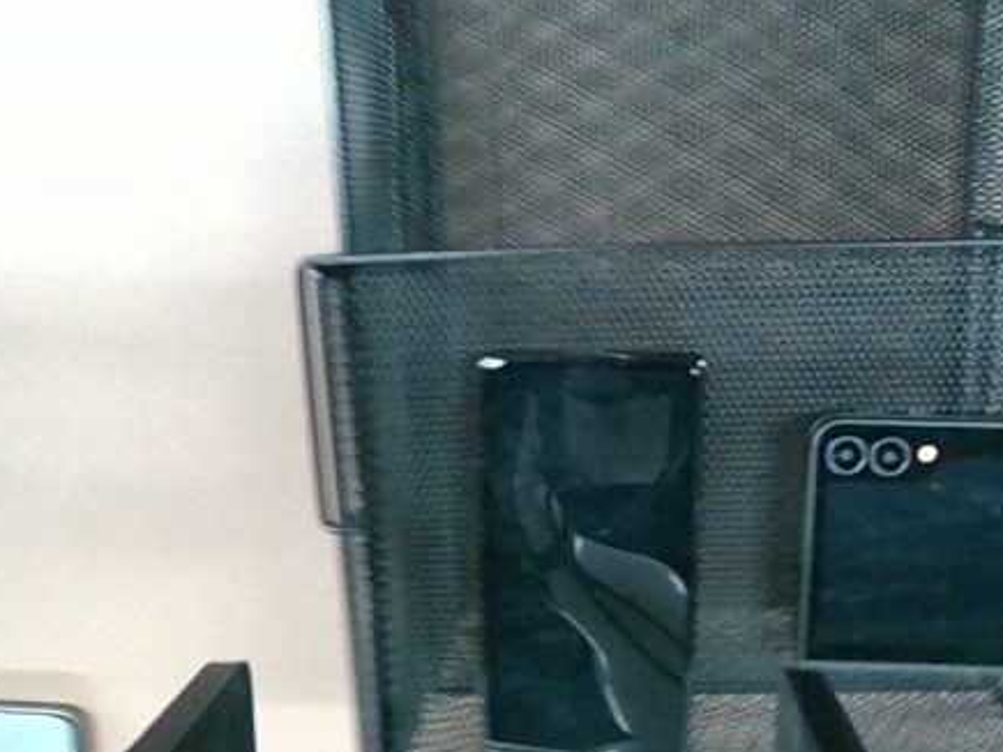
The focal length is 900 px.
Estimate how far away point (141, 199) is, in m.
0.403
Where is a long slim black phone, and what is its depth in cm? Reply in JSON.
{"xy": [589, 580], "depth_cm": 28.7}
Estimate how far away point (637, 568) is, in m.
0.287
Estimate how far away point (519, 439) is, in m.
0.279
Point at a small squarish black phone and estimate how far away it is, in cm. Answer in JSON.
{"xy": [925, 543], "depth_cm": 27.9}
